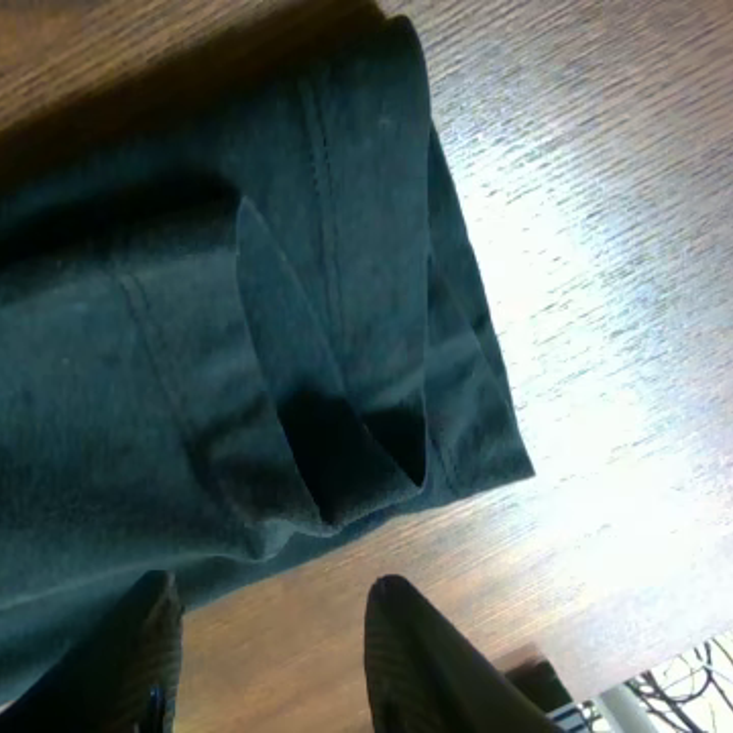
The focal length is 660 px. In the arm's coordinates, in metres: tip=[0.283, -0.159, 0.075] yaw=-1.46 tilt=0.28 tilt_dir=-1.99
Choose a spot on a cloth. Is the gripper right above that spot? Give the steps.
Cloth: pixel (161, 375)
Going straight down, the gripper lands at: (196, 349)
Error right in the picture ≈ -0.009 m
Error up in the picture ≈ -0.006 m
Picture right, in the arm's axes = (cos(yaw), sin(yaw)) = (cos(-1.46), sin(-1.46)) = (0.111, -0.994)
Picture up, in the arm's axes = (-sin(yaw), cos(yaw)) = (0.994, 0.111)
Move = error right × picture right + error up × picture up = -0.009 × (0.111, -0.994) + (-0.006) × (0.994, 0.111) = (-0.007, 0.008) m
Goal = tip + move = (0.283, -0.159) + (-0.007, 0.008) = (0.276, -0.151) m
Distance to move = √((-0.007)² + 0.008²) = 0.011 m
Lined up (within 0.02 m)? 0.011 < 0.02, so yes
